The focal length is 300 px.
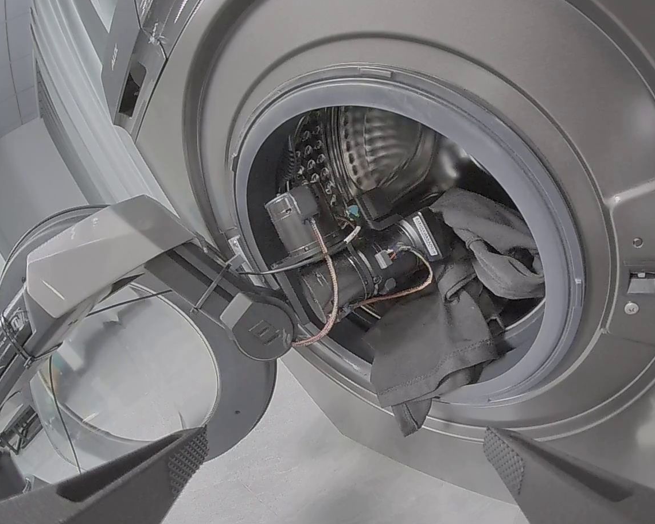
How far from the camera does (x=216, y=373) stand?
1.285 ft

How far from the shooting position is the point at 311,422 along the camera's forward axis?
713 millimetres

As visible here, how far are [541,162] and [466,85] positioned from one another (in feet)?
0.165

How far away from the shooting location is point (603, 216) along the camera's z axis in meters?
0.111

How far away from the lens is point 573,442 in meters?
0.190

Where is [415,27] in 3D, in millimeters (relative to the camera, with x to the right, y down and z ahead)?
(41, -113, 119)

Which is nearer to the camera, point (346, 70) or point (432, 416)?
point (346, 70)

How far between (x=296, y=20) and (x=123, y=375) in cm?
46.9

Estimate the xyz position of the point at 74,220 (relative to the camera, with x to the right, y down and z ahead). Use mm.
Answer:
(-306, -55, 298)

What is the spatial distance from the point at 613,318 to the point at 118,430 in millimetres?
636

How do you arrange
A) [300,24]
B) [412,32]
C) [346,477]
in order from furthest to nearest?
[346,477], [300,24], [412,32]

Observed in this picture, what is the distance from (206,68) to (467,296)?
315mm

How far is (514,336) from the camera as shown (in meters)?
0.253

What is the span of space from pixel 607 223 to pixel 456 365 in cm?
19.2

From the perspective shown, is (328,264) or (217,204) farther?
(217,204)

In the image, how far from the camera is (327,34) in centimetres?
14.7

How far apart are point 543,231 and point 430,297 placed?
0.627 ft

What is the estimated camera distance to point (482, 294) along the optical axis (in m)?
0.281

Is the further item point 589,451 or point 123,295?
point 123,295

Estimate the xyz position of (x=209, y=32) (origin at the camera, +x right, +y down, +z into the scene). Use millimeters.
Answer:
(-86, -166, 178)

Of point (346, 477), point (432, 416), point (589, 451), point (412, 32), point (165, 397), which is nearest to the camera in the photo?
point (412, 32)

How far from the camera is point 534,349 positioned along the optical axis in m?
0.176

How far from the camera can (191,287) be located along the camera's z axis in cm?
23.3
